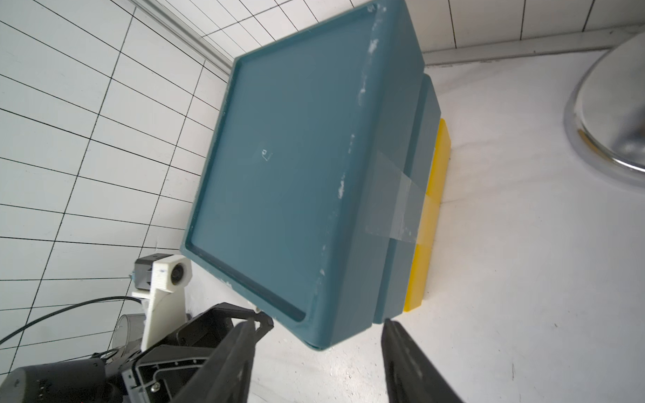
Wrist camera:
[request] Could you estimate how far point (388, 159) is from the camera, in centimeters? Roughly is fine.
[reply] 16 cm
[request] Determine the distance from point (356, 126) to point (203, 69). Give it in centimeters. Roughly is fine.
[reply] 69 cm
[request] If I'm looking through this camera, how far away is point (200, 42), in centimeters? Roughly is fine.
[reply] 62 cm
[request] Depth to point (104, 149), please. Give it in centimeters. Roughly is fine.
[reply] 53 cm
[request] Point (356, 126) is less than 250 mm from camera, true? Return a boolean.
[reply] True
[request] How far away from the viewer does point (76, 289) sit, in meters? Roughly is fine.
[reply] 0.55 m
